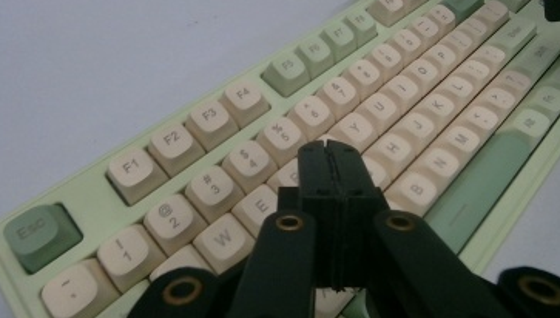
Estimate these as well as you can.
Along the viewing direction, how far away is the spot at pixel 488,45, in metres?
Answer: Its depth is about 0.190 m.
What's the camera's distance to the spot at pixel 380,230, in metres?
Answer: 0.065 m, roughly.
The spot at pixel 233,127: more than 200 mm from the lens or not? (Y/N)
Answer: N
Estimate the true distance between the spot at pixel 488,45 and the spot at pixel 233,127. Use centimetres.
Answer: Roughly 15.7 cm.
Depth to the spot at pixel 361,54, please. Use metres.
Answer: 0.183 m from the camera.
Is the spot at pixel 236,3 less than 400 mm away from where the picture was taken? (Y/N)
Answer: Y
